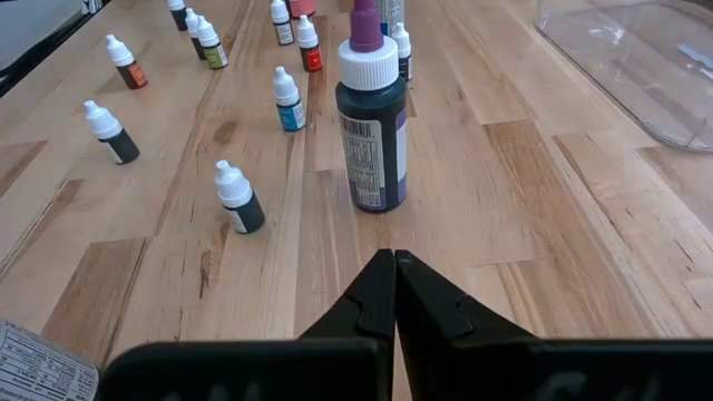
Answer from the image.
Measured from the camera, the surface at <344, 172> is 0.249 meters away.
The distance from the surface at <162, 255> to the surface at <568, 57> is 0.364 meters.
Seen from the camera, the surface at <568, 57> lies further off than the surface at <337, 255> by about 0.123 meters.
Looking through the camera, the surface at <501, 277> is about 0.186 meters away.
Of the surface at <409, 82> and the surface at <162, 255>, the one with the larger depth is the surface at <409, 82>.
